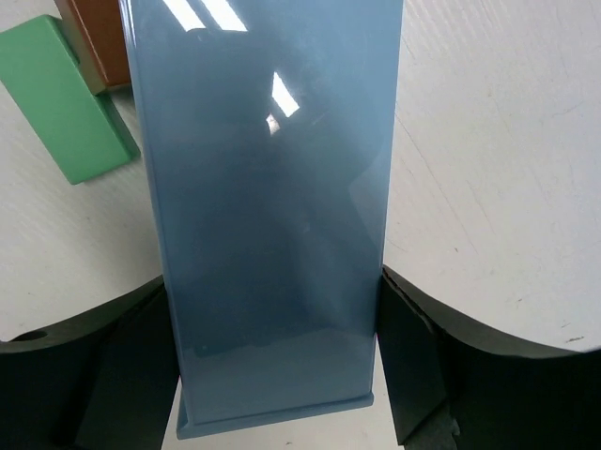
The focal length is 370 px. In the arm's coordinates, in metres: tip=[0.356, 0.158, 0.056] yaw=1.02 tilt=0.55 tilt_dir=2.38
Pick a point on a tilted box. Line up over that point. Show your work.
Tilted box: pixel (272, 187)
Going straight down, the gripper lands at: (285, 271)
Gap right in the image ≈ -0.006 m
Gap up in the image ≈ 0.042 m
Image right, in the arm's axes = (cos(yaw), sin(yaw)) = (cos(1.02), sin(1.02)) = (0.523, 0.852)
Image up, in the arm's axes = (-sin(yaw), cos(yaw)) = (-0.852, 0.523)
Move = gap right × image right + gap up × image up = -0.006 × (0.523, 0.852) + 0.042 × (-0.852, 0.523) = (-0.039, 0.017) m
New position = tip + move = (0.356, 0.158) + (-0.039, 0.017) = (0.317, 0.175) m
Distance to move = √((-0.039)² + 0.017²) = 0.043 m
Lined up to begin with (within 0.02 m)? 0.043 ≥ 0.02, so no
